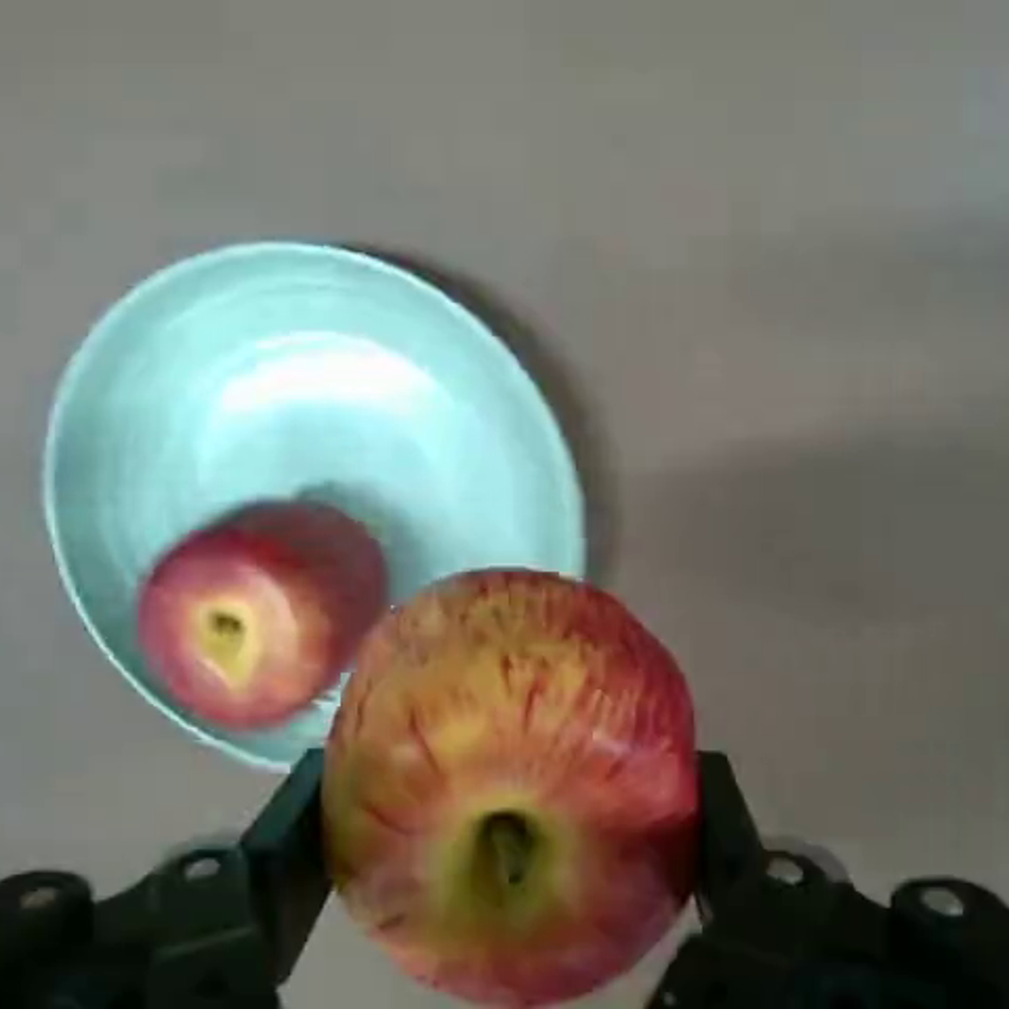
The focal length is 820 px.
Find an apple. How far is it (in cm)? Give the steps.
Location: (509, 783)
Edge pixels: (324, 790), (696, 790)
Size in the image = 696 - 324 = 372 px
Actual size ≈ 5.8 cm
Distance = focal length × actual size / size in the image = 820 × 5.8 / 372 = 12.8 cm
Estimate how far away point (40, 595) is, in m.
0.344
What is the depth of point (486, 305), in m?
0.290
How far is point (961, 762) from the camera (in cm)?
31.5
